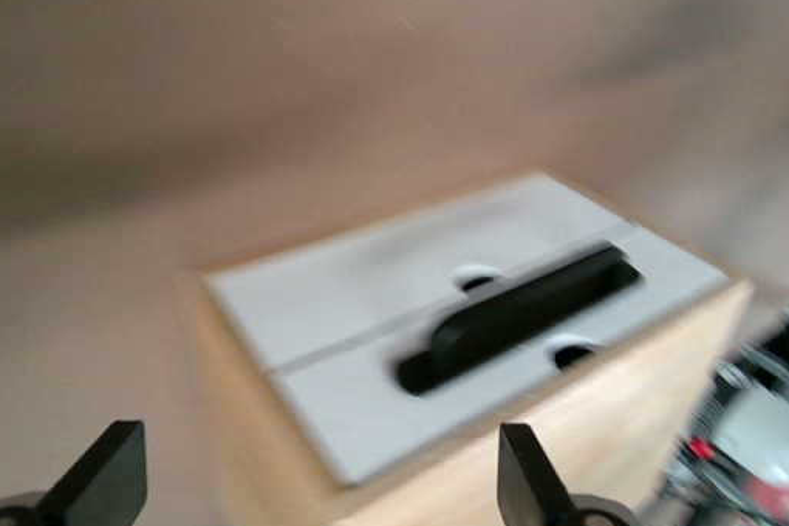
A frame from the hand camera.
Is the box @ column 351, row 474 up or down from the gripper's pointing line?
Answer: down
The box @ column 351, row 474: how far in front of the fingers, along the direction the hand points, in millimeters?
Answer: 114
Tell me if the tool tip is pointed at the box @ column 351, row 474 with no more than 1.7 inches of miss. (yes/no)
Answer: no
